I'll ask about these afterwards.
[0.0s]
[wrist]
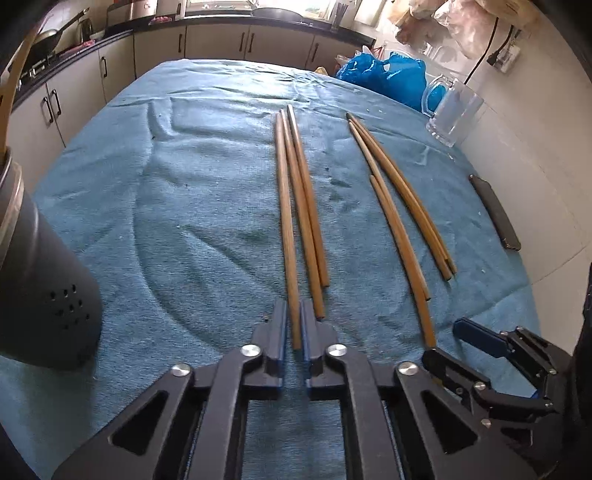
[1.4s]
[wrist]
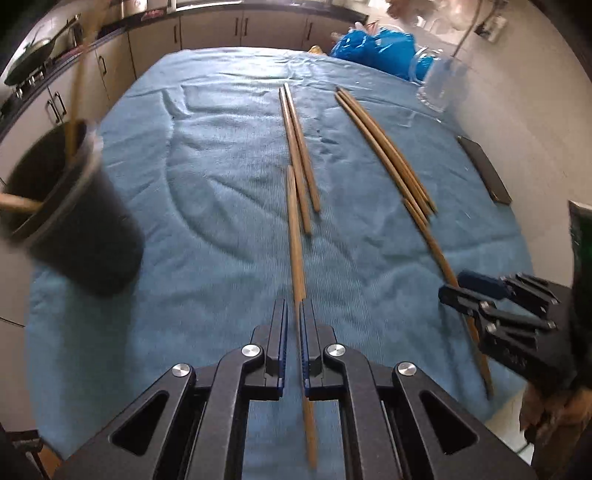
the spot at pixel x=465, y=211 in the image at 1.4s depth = 23.7 cm
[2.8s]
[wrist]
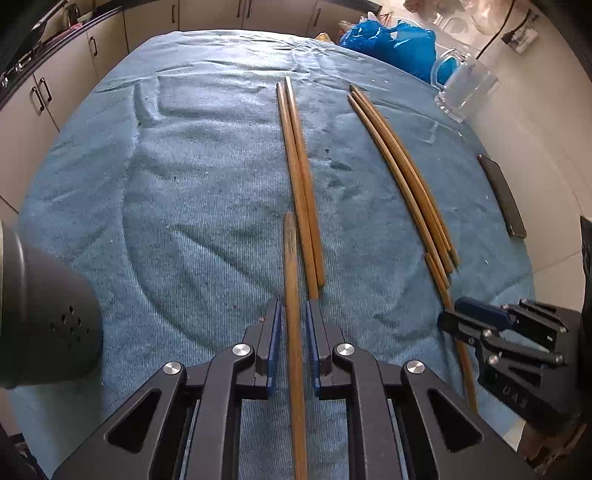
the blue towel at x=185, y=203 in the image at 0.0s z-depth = 14.8 cm
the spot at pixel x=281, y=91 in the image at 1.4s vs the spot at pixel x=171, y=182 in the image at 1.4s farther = the spot at pixel x=281, y=91 in the image at 1.4s
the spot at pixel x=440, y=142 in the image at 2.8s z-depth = 25.6 cm
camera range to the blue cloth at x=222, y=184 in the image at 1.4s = 18.3 cm
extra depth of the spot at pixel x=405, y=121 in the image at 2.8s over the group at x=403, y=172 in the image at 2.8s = 4.7 cm
